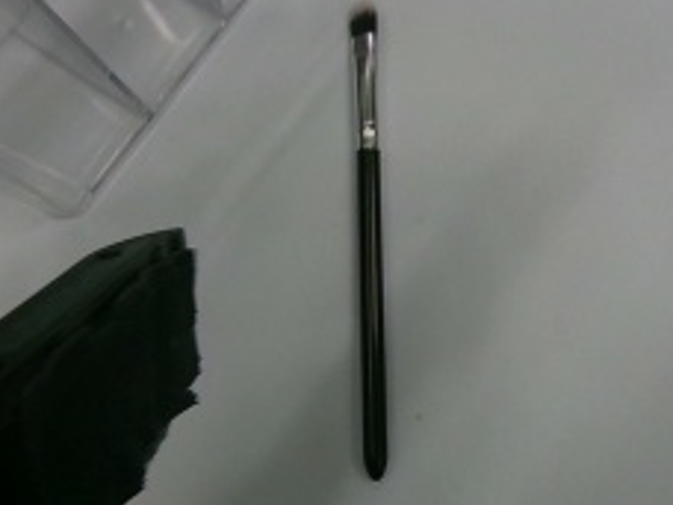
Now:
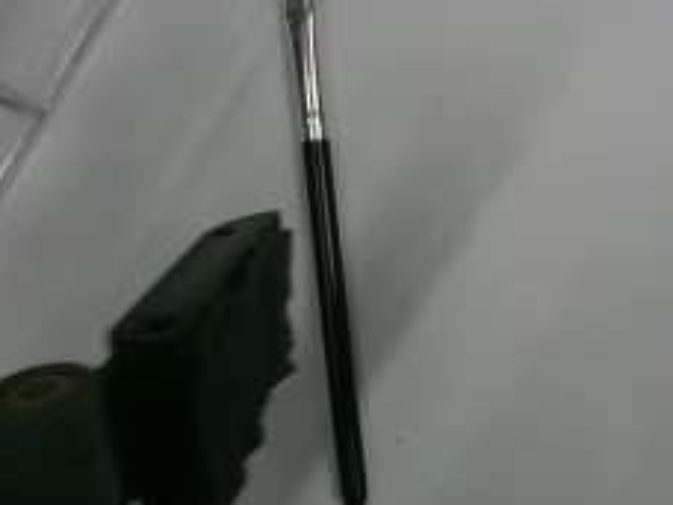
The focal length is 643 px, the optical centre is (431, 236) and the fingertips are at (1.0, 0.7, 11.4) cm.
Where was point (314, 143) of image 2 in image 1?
[367, 152]
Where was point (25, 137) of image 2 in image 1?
[135, 132]
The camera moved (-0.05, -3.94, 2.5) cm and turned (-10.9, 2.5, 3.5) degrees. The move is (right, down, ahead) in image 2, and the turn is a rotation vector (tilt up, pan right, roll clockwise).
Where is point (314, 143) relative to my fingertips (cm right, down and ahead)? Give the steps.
Same point in image 1: (367, 152)
Lens distortion: small
With the camera's turn undone = (367, 152) rotated by (10.9, -2.5, -3.5) degrees = (326, 27)
Parallax in y = 27 - 143 = -116 px
Pixels from centre = 27 - 236 = -209 px
Depth = (focal length × move down - pixels from centre × move ahead) / parallax = (643 × (-3.94) - (-209) × 2.5) / (-116) = (-2533.42 - (-522.5)) / (-116) = -2010.92 / (-116) = 17.3 cm
Right of the camera = (x - centre x) × depth / focal length = (314 - 431) × 17.3 / 643 = -3.1 cm
Down from the camera = (y - centre y) × depth / focal length = (143 - 236) × 17.3 / 643 = -2.5 cm
From the fingertips = (right, down, depth) - fingertips = (-3.1, -2.5, 17.3) - (1.0, 0.7, 11.4) = (-4.1, -3.2, 5.9) cm
Between the fingers? no
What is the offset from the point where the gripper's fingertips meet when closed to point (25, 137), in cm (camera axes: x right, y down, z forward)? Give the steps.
Same point in image 1: (135, 132)
Lens distortion: small
With the camera's turn undone = (135, 132) rotated by (10.9, -2.5, -3.5) degrees = (74, 18)
Parallax in y = 18 - 137 = -119 px
Pixels from centre = 18 - 236 = -218 px
Depth = (focal length × move down - pixels from centre × move ahead) / parallax = (643 × (-3.94) - (-218) × 2.5) / (-119) = (-2533.42 - (-545)) / (-119) = -1988.42 / (-119) = 16.7 cm
Right of the camera = (x - centre x) × depth / focal length = (25 - 431) × 16.7 / 643 = -10.5 cm
Down from the camera = (y - centre y) × depth / focal length = (137 - 236) × 16.7 / 643 = -2.6 cm
From the fingertips = (right, down, depth) - fingertips = (-10.5, -2.6, 16.7) - (1.0, 0.7, 11.4) = (-11.5, -3.3, 5.3) cm
Between the fingers? no
